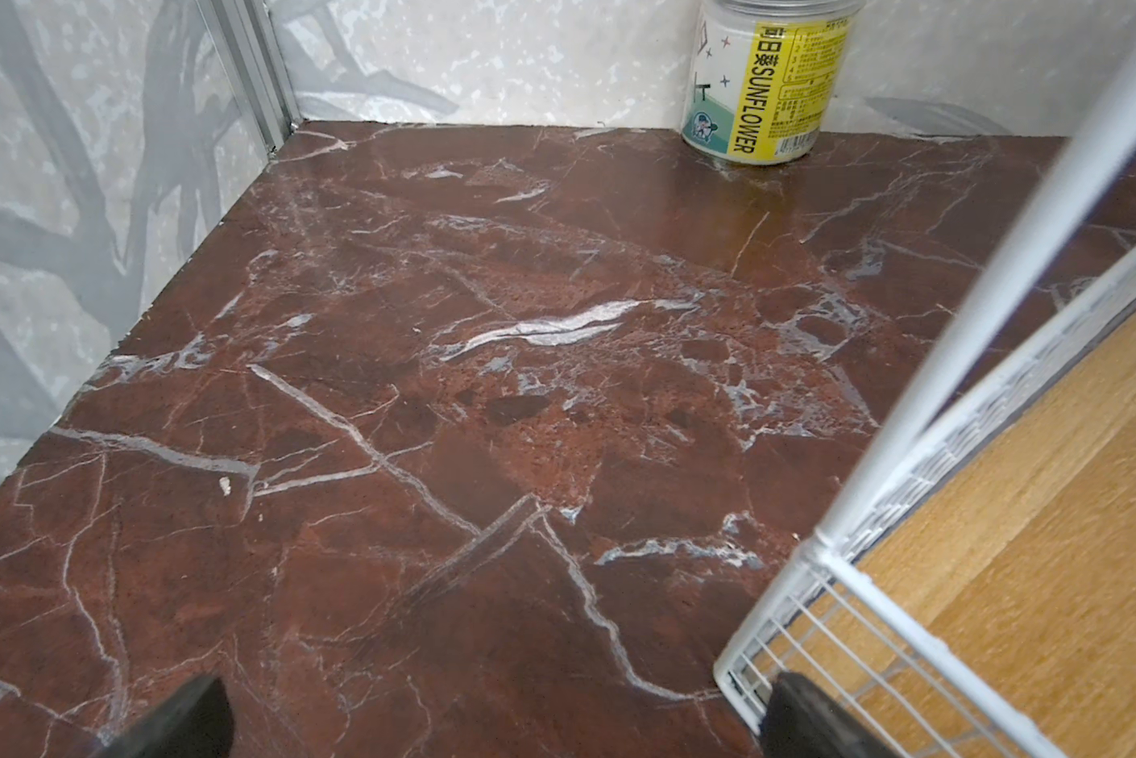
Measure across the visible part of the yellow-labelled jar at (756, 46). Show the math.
True size ≈ 8.0 cm
Endpoints: (694, 33), (840, 65)
Size in pixels = √((840 − 694)² + (65 − 33)²) = 149 px
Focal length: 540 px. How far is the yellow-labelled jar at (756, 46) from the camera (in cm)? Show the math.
Distance from the camera = focal length × true size / size in pixels = 540 × 8.0 / 149 = 29.0 cm
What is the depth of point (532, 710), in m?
0.162
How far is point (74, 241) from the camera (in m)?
0.304
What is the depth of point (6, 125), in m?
0.265
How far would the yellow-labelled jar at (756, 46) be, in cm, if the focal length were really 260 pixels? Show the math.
Distance from the camera = focal length × true size / size in pixels = 260 × 8.0 / 149 = 14.0 cm
